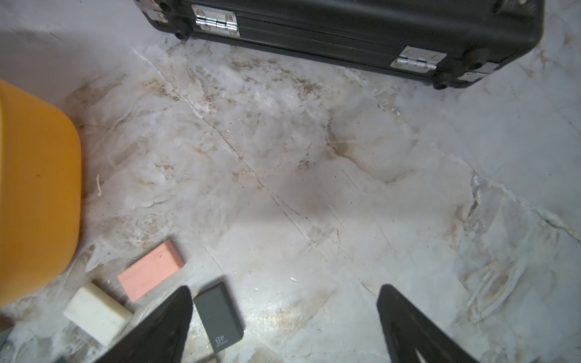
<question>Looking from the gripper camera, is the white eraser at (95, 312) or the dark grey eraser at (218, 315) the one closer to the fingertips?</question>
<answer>The dark grey eraser</answer>
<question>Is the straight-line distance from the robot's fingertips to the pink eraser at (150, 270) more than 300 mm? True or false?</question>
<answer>False</answer>
